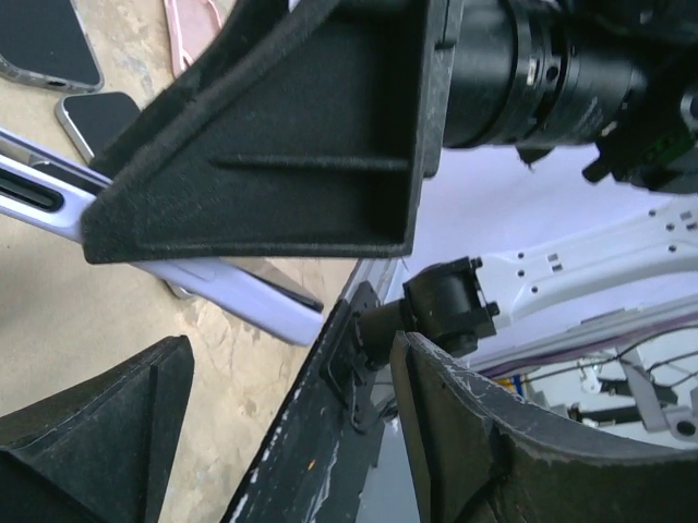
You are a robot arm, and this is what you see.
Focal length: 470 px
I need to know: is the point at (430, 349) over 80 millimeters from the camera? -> Yep
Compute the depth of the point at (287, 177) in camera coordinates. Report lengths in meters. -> 0.118 meters
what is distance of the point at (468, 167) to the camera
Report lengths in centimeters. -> 70.8 centimeters
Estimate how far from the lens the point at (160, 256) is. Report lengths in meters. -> 0.110 meters
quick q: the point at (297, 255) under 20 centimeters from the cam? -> Yep
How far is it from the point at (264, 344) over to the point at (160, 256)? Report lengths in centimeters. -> 27.4 centimeters
